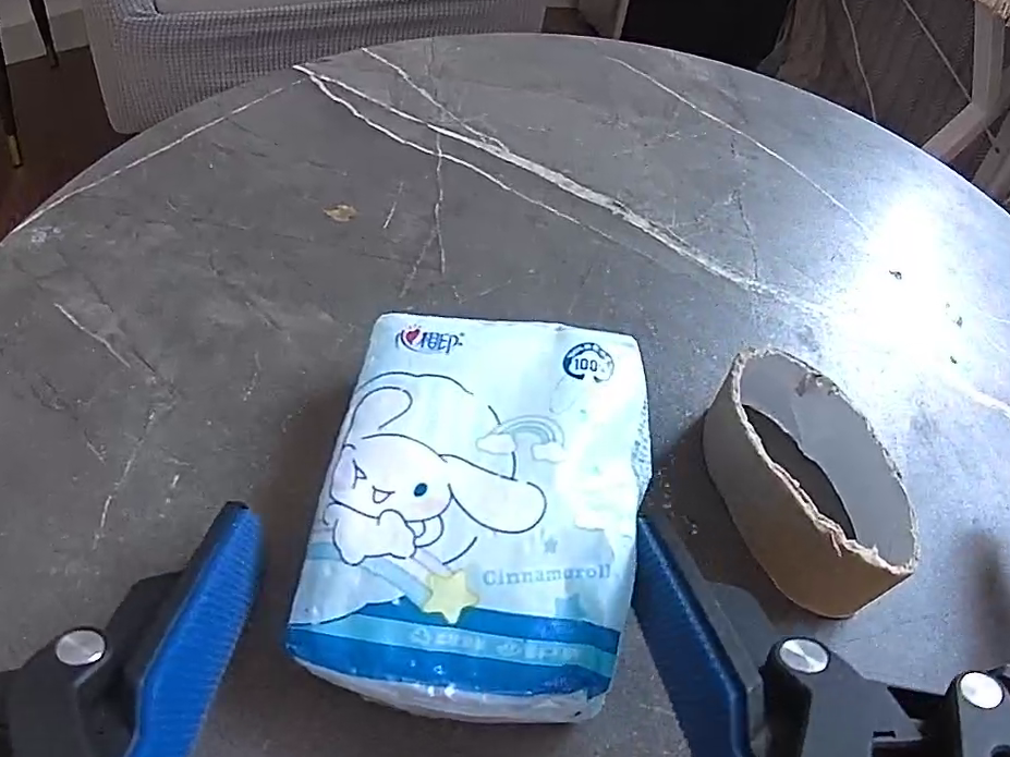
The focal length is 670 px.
At what distance from the camera does the blue-and-white tissue pack appear (centimeters)? Leave out the unit. 10.1
For my lab report, what is the width of the blue-and-white tissue pack (centimeters)? Leave out the unit. 5.5
